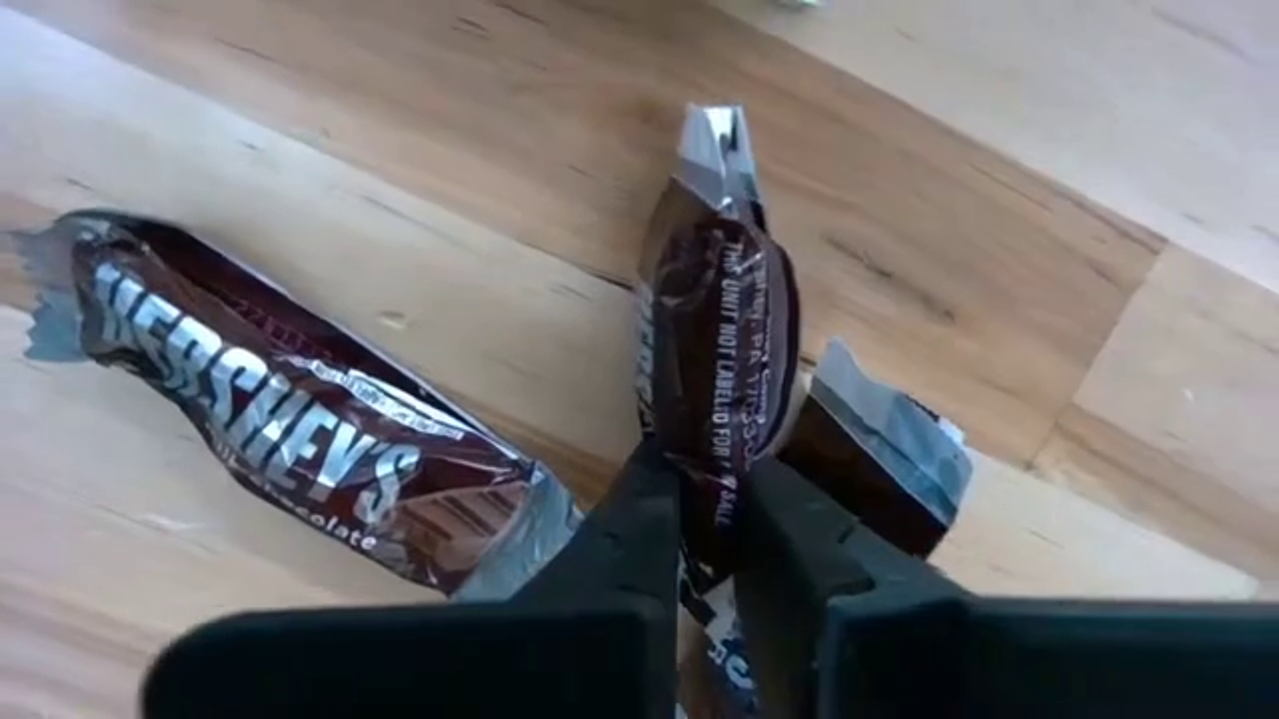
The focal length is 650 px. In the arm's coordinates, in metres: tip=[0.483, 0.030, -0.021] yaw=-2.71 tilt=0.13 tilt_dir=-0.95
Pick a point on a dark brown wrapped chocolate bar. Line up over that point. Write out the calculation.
Dark brown wrapped chocolate bar: pixel (714, 342)
Going straight down, the gripper lands at: (709, 452)
Error right in the image ≈ -0.002 m
Error up in the image ≈ 0.025 m
Image right, in the arm's axes = (cos(yaw), sin(yaw)) = (cos(-2.71), sin(-2.71)) = (-0.908, -0.418)
Image up, in the arm's axes = (-sin(yaw), cos(yaw)) = (0.418, -0.908)
Move = error right · image right + error up · image up = -0.002 · (-0.908, -0.418) + 0.025 · (0.418, -0.908) = (0.012, -0.022) m
New position = tip + move = (0.483, 0.030) + (0.012, -0.022) = (0.495, 0.008) m
Length of the move = √(0.012² + (-0.022)²) = 0.025 m
Lined up already (within 0.02 m)? 0.025 ≥ 0.02, so no
